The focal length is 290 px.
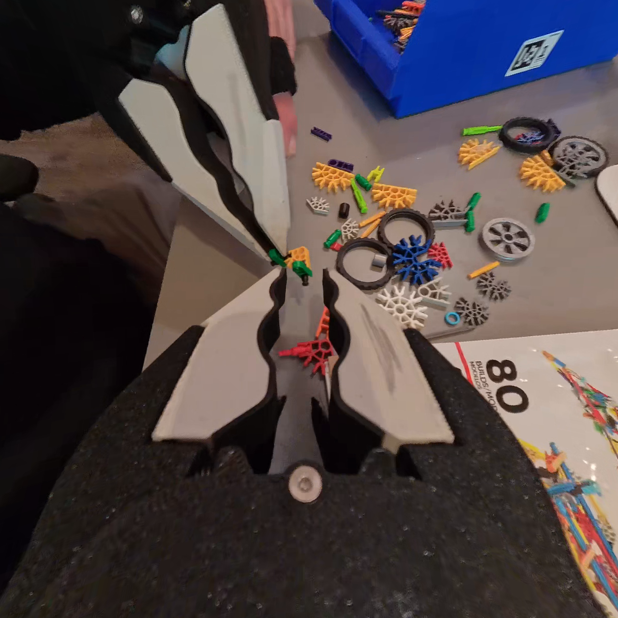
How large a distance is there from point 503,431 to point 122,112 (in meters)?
0.191

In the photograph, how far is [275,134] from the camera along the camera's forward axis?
0.125 meters

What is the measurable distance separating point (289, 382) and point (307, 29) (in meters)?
0.438

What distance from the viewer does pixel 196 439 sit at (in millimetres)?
63

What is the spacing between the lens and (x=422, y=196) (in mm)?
247

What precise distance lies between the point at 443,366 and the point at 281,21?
0.194m

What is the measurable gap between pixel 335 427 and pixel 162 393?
0.047 metres

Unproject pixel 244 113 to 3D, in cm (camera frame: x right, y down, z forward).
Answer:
(-2.7, -8.4, 12.0)

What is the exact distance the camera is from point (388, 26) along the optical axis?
0.339 metres

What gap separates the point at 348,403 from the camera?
7.2 centimetres

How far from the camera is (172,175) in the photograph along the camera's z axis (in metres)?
0.141

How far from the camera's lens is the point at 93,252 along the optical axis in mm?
269

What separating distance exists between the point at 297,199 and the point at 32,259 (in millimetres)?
201

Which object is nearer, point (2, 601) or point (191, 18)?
point (2, 601)

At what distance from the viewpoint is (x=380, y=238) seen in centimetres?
22.9

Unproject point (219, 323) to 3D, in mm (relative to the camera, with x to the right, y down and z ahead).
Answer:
(-30, 5, 97)

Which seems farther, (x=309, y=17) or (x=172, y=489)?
(x=309, y=17)

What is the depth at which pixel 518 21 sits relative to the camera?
23.0 centimetres

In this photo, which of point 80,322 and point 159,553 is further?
point 80,322

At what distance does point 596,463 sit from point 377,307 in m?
0.170

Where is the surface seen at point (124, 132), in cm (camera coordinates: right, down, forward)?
(-9.0, -8.6, 13.6)

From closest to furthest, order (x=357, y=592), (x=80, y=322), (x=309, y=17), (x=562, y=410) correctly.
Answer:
(x=357, y=592) < (x=562, y=410) < (x=80, y=322) < (x=309, y=17)

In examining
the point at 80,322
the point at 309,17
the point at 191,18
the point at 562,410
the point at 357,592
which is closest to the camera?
the point at 357,592
